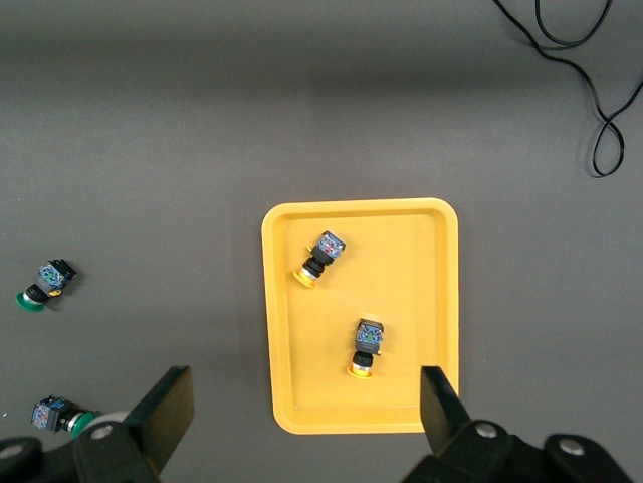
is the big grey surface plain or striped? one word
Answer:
plain
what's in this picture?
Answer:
a robot gripper is over a grey surface with a yellow tray, some small black parts with coloured ends, and a black cable.
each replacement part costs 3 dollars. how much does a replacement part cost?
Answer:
a replacement part costs 3 dollars.
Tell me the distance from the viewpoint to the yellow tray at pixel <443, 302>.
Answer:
~54.9 cm
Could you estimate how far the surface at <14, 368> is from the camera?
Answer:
~60.3 cm
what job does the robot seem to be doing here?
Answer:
it seems to be sorting small parts, with the yellow-ended ones going in the tray.
